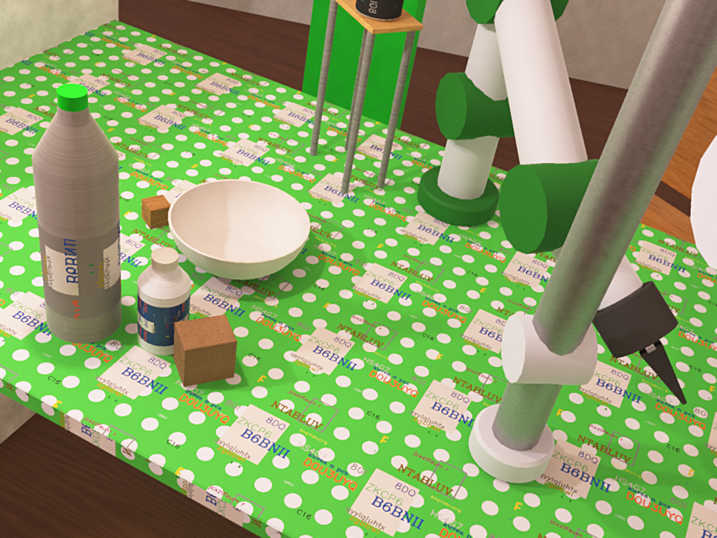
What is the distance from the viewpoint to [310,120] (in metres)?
1.541

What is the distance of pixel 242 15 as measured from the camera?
3959 mm

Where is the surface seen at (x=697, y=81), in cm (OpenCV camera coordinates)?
(25.8, -14.3, 66.9)

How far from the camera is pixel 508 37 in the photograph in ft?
3.581

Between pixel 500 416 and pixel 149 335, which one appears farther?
pixel 149 335

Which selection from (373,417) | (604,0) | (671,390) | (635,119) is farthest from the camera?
(604,0)

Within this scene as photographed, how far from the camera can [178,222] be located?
119.3cm

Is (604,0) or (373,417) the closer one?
(373,417)

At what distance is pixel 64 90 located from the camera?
882 mm

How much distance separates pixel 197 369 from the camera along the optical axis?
1004mm

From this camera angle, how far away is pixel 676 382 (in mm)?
941

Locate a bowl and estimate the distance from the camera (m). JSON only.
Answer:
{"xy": [238, 228], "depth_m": 1.252}

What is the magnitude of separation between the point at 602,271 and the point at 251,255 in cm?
55.6

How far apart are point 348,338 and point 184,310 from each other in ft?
0.715

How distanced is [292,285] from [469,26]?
9.780 ft

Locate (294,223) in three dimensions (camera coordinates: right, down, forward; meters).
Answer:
(-0.089, -0.064, 1.230)

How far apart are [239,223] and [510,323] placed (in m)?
0.488

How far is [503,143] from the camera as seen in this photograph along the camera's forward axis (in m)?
3.404
